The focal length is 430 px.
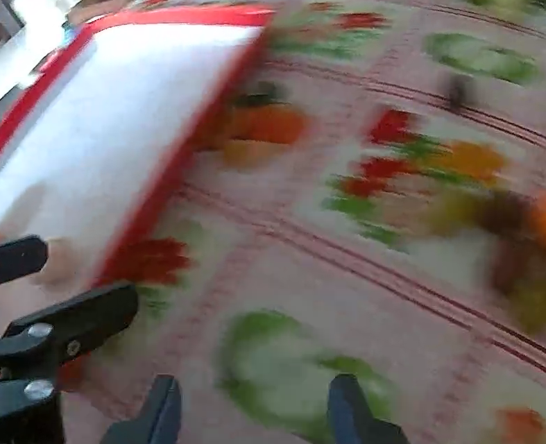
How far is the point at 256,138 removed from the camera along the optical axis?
0.26 m

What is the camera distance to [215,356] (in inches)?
7.49

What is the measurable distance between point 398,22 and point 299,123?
135 mm

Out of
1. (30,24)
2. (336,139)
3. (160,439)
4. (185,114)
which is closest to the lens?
(160,439)

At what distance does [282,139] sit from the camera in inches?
10.16

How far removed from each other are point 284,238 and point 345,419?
5.02 inches

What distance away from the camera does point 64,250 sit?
226mm

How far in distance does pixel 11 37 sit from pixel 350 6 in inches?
143.47

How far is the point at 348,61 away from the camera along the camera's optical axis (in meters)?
0.29

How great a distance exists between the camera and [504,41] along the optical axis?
0.877ft

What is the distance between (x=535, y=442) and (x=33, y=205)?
13.24 inches

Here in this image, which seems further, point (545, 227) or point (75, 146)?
point (75, 146)

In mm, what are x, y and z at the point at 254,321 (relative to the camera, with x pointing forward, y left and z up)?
(196, 8, -46)

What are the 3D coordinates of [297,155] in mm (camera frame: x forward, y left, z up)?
(247, -14, 39)

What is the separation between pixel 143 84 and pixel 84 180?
3.94 inches

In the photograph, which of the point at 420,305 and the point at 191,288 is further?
the point at 191,288

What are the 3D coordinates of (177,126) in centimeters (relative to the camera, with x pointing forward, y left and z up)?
(28.3, 6.4, 6.6)

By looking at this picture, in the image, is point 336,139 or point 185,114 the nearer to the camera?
point 336,139

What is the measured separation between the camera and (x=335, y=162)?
0.24 meters

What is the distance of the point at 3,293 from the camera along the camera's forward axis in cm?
24.0

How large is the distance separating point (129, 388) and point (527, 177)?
23.6 cm

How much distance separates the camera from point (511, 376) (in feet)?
0.50

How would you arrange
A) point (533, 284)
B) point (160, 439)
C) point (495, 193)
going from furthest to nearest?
point (495, 193) > point (533, 284) > point (160, 439)
